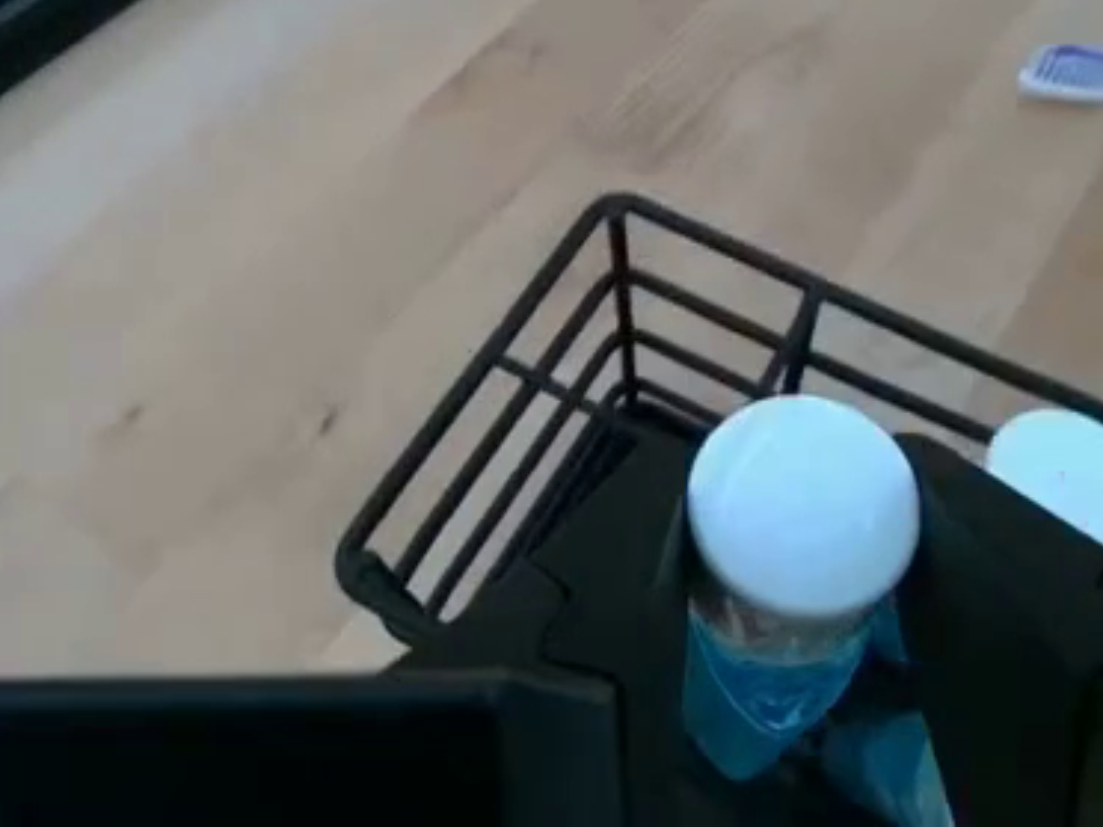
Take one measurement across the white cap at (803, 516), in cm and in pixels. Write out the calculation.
Physical size ≈ 2.1 cm
Edge pixels: (803, 395), (803, 615)
Size in the image = 615 − 395 = 220 px
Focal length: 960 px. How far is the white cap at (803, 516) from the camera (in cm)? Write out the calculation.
Depth = focal length × physical size ÷ size in the image = 960 × 2.1 ÷ 220 = 9.2 cm
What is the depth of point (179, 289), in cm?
26.2
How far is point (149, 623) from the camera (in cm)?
21.5
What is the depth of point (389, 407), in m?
0.244
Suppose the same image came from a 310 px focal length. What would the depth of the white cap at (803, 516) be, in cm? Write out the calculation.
Depth = focal length × physical size ÷ size in the image = 310 × 2.1 ÷ 220 = 3.0 cm
